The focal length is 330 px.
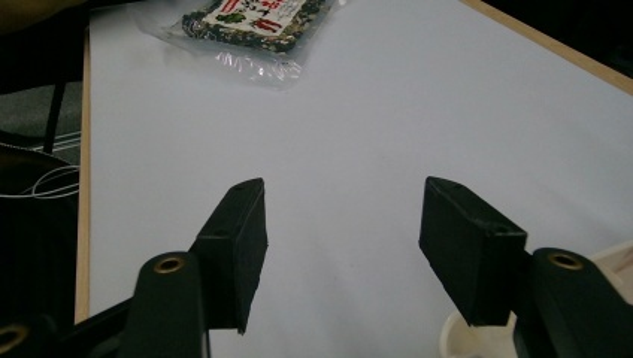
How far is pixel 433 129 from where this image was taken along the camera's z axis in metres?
0.294

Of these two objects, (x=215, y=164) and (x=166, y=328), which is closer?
(x=166, y=328)

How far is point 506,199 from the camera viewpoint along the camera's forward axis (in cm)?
24.3

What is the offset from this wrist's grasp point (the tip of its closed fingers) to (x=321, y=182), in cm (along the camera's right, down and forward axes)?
(-0.4, -0.4, 13.8)

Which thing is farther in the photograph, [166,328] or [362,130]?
[362,130]

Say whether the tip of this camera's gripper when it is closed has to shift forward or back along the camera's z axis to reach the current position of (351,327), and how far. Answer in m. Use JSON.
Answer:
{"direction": "forward", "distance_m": 0.070}

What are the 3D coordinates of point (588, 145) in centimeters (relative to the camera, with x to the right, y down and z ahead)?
(24.0, -3.0, 28.3)

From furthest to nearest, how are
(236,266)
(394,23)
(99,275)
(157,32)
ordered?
1. (394,23)
2. (157,32)
3. (99,275)
4. (236,266)

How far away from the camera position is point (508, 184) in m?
0.253

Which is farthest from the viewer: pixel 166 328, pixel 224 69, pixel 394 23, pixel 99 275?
pixel 394 23

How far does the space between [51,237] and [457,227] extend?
334 mm

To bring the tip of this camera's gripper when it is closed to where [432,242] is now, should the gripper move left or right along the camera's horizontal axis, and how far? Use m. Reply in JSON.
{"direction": "right", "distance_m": 0.025}

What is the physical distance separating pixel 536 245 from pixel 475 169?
72mm

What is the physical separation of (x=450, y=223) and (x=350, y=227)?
14.4 cm

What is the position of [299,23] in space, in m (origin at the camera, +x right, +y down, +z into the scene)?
(-0.021, -0.193, 0.400)

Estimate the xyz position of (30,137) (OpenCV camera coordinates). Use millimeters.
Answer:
(-1063, -153, 1200)

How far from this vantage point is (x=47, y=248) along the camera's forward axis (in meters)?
0.269

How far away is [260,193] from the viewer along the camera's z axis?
9.5cm

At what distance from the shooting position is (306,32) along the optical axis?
38.9 cm

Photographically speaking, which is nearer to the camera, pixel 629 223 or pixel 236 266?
pixel 236 266

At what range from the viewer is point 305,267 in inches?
8.09

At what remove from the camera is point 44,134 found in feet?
4.092

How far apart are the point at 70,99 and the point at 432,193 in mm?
1740

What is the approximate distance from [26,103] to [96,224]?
5.269 ft

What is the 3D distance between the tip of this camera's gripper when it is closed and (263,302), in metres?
0.110

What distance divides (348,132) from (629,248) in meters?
0.196

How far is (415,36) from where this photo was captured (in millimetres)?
409
